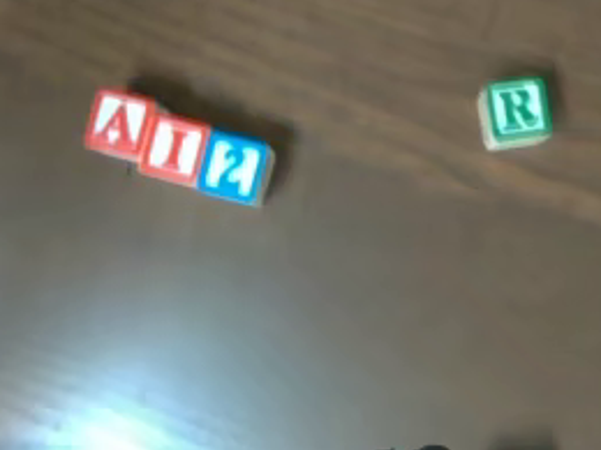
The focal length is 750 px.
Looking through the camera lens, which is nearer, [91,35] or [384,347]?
[384,347]

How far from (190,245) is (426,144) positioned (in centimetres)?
13.7

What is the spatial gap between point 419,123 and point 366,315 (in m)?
0.107

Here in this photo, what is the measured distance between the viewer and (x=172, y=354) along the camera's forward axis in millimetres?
411

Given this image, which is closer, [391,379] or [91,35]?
[391,379]

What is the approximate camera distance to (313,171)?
406mm

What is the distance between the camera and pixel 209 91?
0.414 meters

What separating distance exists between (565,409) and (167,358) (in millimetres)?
213

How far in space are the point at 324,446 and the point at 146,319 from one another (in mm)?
116

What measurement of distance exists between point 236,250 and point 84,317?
8.9 centimetres

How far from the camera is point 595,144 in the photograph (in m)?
0.388

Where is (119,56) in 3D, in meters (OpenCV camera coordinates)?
(-0.096, -0.091, 0.421)

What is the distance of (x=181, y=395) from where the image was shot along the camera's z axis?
16.11 inches

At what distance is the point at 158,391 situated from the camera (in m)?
0.411

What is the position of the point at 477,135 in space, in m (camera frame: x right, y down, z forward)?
(0.096, -0.048, 0.396)

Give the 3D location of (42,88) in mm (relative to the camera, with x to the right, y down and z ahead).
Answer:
(-137, -74, 425)

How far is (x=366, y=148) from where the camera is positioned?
40.3cm

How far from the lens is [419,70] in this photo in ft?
1.317

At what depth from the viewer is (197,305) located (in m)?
0.410

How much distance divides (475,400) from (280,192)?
0.498 feet
